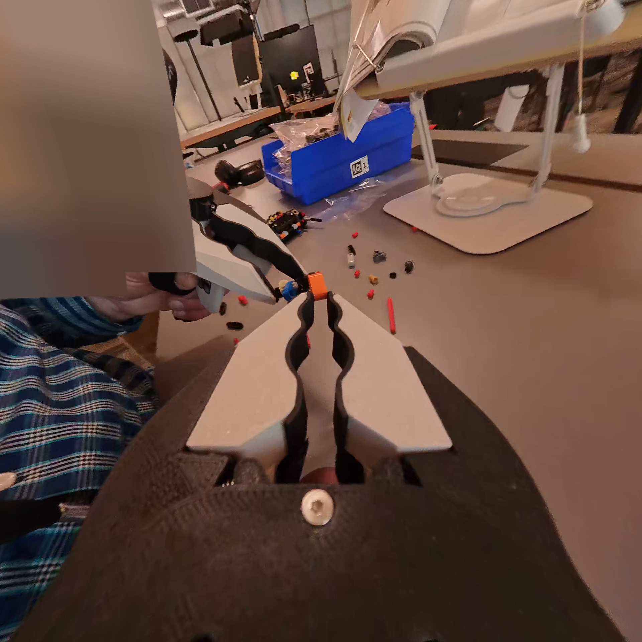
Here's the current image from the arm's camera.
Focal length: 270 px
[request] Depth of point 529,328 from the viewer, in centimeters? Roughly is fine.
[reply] Roughly 22 cm
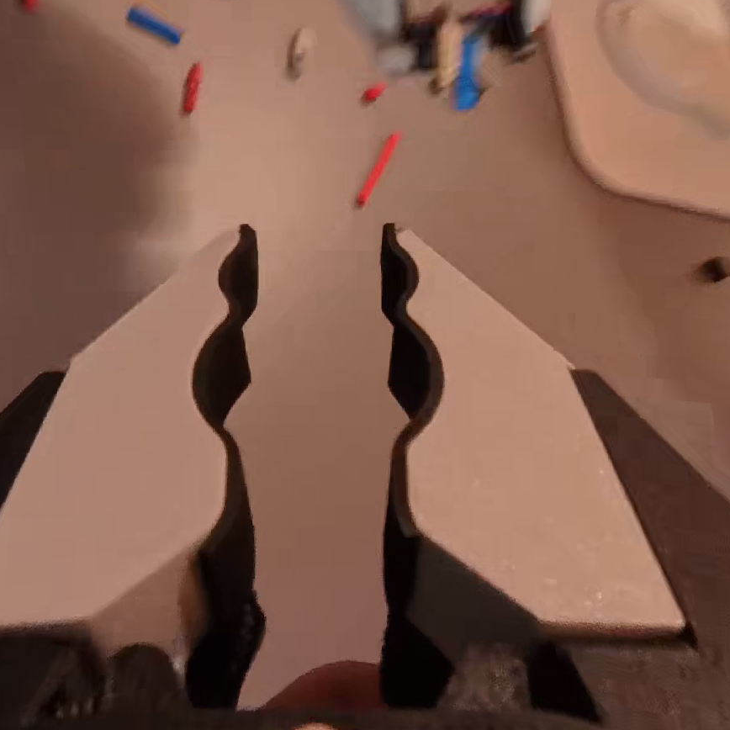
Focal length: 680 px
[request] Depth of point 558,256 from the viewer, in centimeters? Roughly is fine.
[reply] Roughly 34 cm
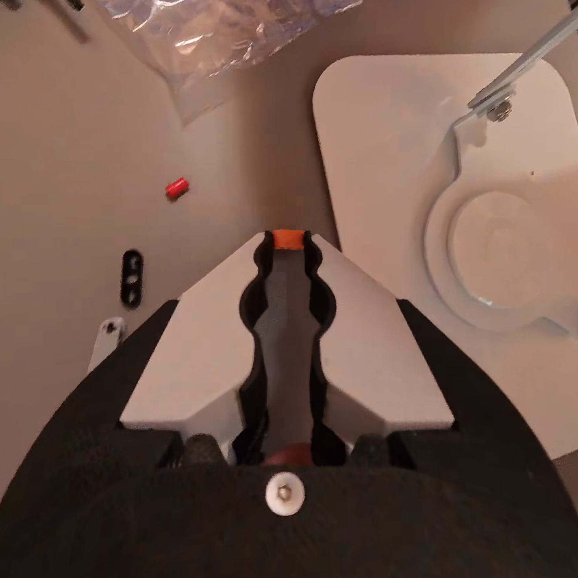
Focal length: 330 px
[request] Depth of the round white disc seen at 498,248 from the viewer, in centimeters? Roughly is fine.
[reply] Roughly 17 cm
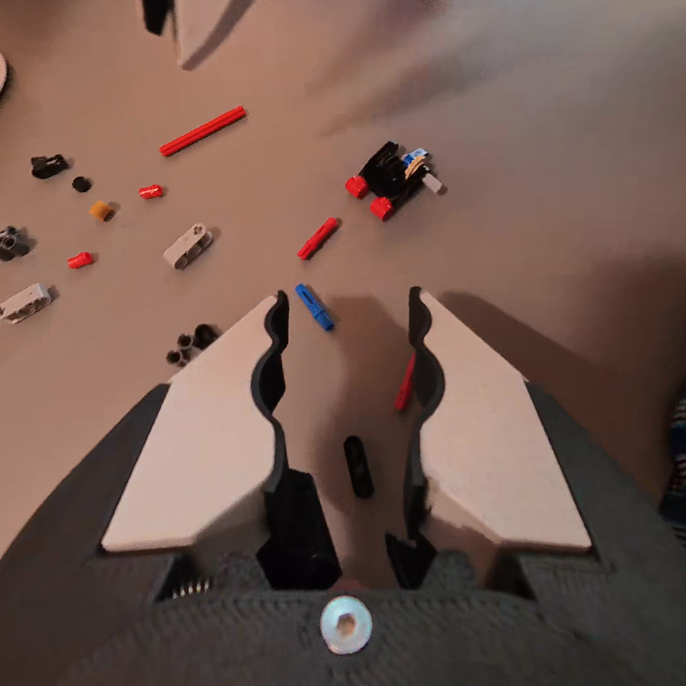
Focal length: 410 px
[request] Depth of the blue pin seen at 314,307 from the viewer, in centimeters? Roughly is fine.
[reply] Roughly 18 cm
